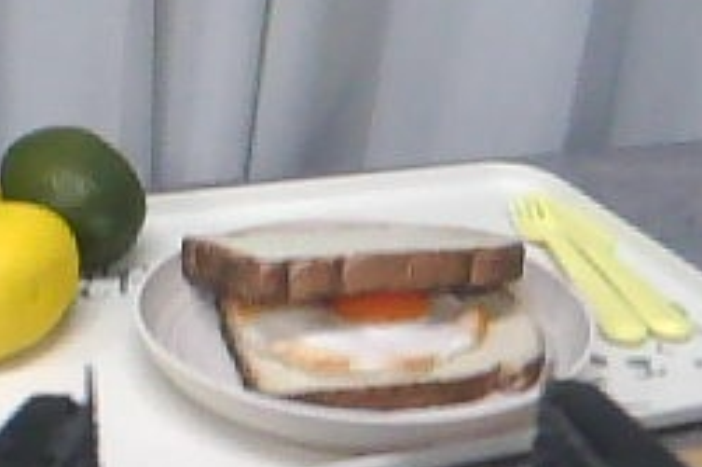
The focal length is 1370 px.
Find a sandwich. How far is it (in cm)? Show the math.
Position in the image: (339, 311)
Opposite edges: (219, 315), (532, 315)
Size in the image = 532 - 219 = 313 px
Real size ≈ 13.8 cm
Distance = focal length * real size / size in the image = 1370 * 13.8 / 313 = 60.4 cm
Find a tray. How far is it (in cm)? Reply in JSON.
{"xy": [177, 465], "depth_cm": 52.6}
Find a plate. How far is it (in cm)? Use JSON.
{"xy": [177, 314], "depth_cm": 62.5}
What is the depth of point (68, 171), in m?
0.64
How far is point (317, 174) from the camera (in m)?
0.84
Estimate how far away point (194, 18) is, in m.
0.76
